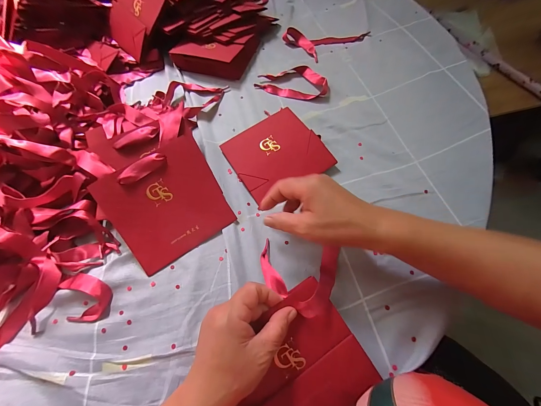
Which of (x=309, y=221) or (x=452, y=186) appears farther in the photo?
(x=452, y=186)

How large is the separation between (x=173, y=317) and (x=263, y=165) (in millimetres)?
240

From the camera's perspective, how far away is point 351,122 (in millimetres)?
412

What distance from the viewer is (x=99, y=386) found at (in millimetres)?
255

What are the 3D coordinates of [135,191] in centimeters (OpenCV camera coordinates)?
(-17.7, -1.5, 30.7)

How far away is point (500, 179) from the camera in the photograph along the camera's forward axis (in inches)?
53.24

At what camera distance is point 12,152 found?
0.33 meters

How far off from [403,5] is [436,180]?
52.4 centimetres

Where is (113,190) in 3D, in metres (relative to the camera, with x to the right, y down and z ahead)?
(-0.204, -0.016, 0.302)

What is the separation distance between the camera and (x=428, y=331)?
0.26 metres

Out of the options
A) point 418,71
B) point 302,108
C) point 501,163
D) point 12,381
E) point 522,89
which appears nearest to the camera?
point 12,381

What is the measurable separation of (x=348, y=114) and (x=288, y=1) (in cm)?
42.7

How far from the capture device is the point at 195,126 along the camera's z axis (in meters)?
0.42

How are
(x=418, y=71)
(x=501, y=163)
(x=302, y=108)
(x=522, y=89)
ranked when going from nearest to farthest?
(x=302, y=108)
(x=418, y=71)
(x=522, y=89)
(x=501, y=163)

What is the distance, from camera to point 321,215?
0.23 metres

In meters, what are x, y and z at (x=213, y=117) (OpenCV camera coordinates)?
(-0.107, -0.158, 0.433)

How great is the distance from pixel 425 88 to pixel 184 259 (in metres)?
0.53

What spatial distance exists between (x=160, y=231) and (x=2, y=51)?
0.34 meters

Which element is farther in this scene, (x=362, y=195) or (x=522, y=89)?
(x=522, y=89)

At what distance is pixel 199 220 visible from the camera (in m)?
0.32

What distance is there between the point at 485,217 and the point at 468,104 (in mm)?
236

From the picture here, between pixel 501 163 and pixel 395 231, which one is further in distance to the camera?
pixel 501 163

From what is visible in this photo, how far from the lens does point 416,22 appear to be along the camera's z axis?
21.54 inches
